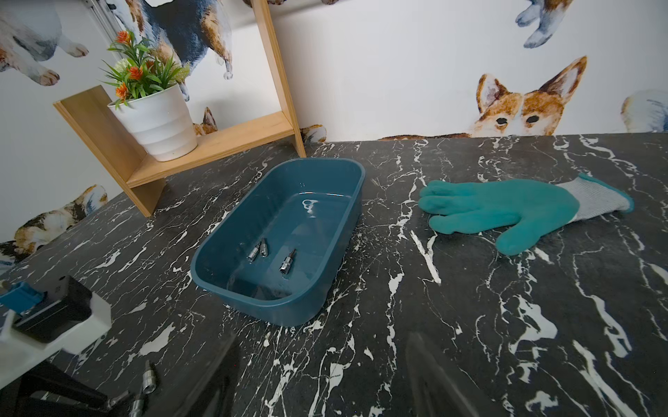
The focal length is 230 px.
Operator: What forward advance puts the fingertips level with the green glove at (532, 204) in inches?
Robot: approximately 7.9 inches
Operator: how much further does the gripper need to advance to be level with the dark teal storage box at (300, 209)
Use inches.
Robot: approximately 11.8 inches
Operator: How should I move, left or right, to get my gripper in line with the green glove at (532, 204)?
Robot: right
Operator: Work out how far left or right the dark teal storage box at (300, 209) is from the claw. Use inches.
Robot: 1.7 inches left
